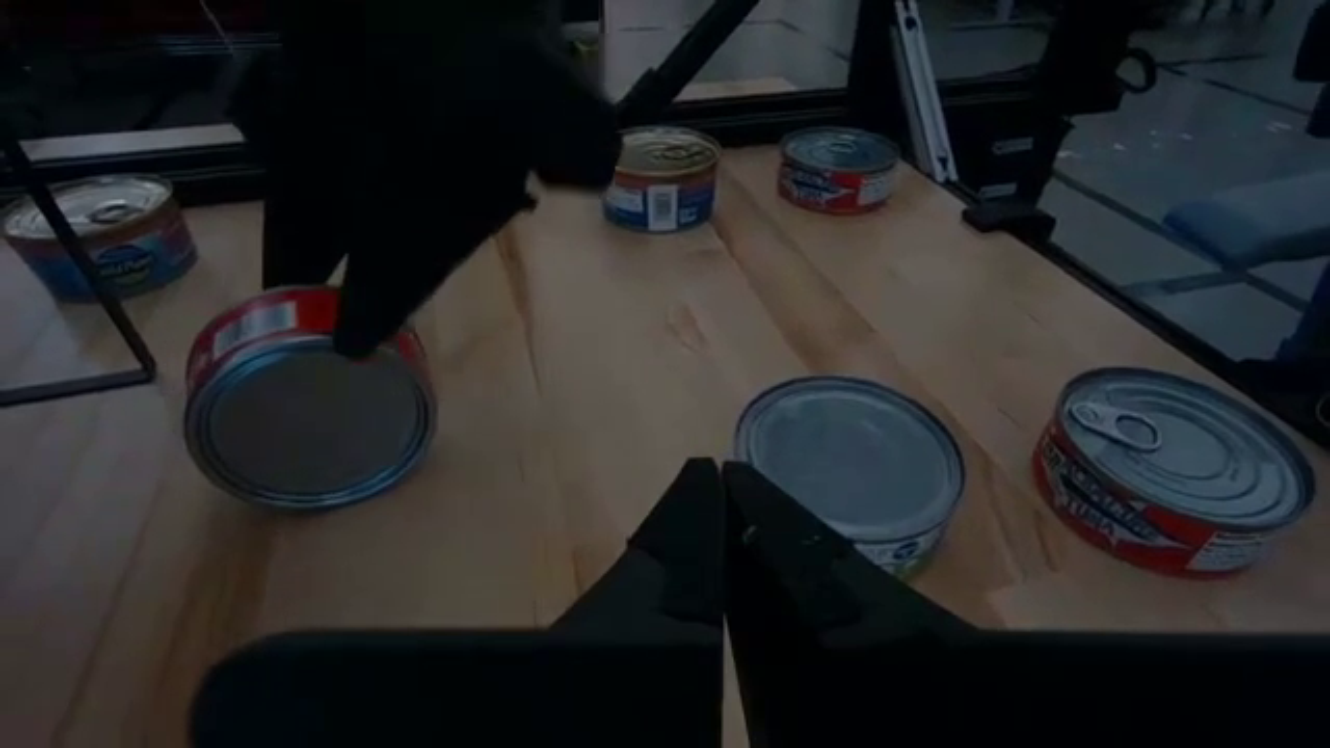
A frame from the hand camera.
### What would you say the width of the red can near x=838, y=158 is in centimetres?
8.1 cm

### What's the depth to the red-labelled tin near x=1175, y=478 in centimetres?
24.8 cm

